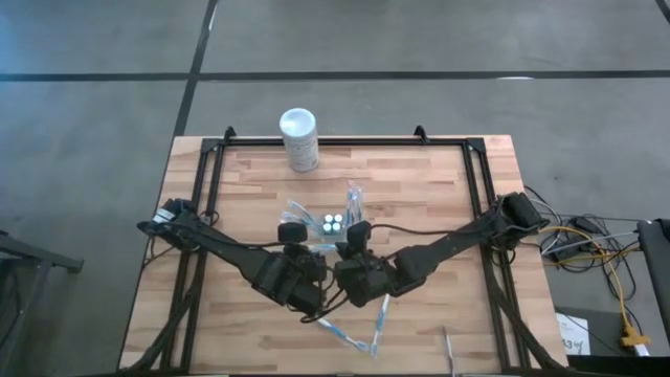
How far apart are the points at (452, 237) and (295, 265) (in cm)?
31.1
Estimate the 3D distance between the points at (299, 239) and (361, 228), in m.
0.141
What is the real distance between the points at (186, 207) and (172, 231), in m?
0.067
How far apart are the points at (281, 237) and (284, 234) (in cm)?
1.1
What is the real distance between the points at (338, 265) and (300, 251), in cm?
9.3
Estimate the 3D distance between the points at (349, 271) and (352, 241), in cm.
6.7
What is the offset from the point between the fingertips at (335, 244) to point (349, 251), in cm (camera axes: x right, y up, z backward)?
3.2, -0.5, 7.2
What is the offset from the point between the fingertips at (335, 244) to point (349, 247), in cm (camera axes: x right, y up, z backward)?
3.2, 0.5, 7.6
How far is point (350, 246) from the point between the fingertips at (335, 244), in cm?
8.5
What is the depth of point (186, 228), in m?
0.607
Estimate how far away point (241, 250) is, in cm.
60.0
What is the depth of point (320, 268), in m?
0.714
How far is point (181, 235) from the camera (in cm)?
60.3
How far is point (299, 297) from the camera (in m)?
0.619
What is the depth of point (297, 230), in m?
0.735
